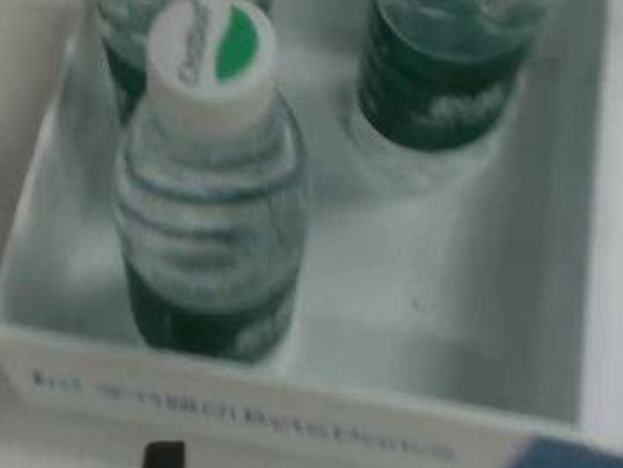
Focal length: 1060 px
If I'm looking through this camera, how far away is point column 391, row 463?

Approx. 38.8 cm.

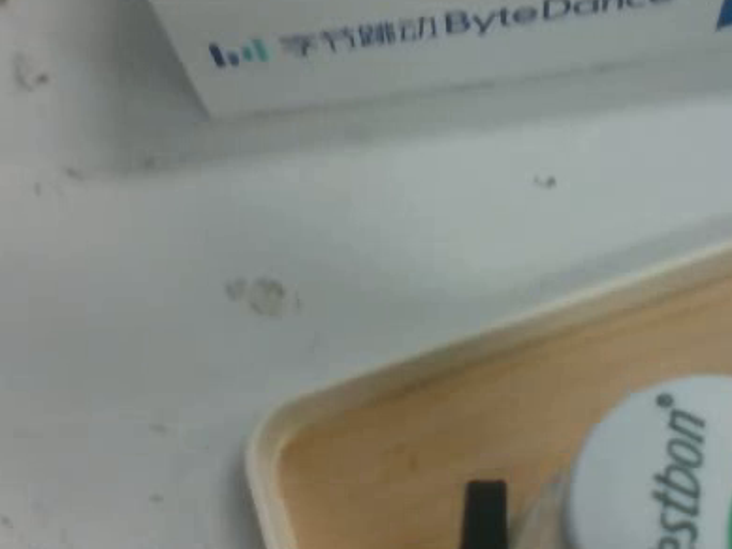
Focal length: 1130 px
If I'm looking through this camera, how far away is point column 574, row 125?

Approx. 39.5 cm.

